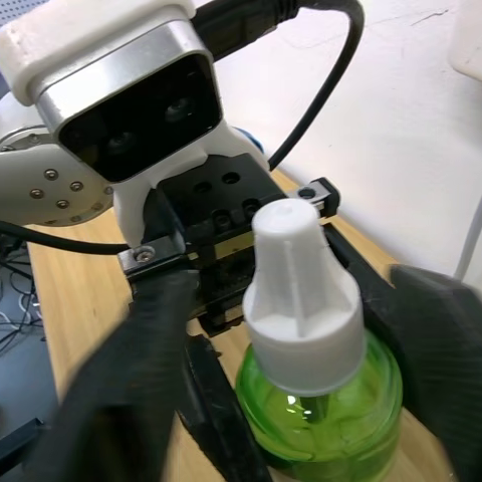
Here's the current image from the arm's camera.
> Does a band rising from the image's bottom edge touch the small white cap located at (301, 305) before it touches the bottle located at (318, 386)?
No
> If you crop this photo a little at a time from the top edge, which of the bottle located at (318, 386) or the small white cap located at (301, 305) gets cut off first?
The small white cap
> Does the bottle located at (318, 386) appear somewhere other than left of the photo's centre?
Yes
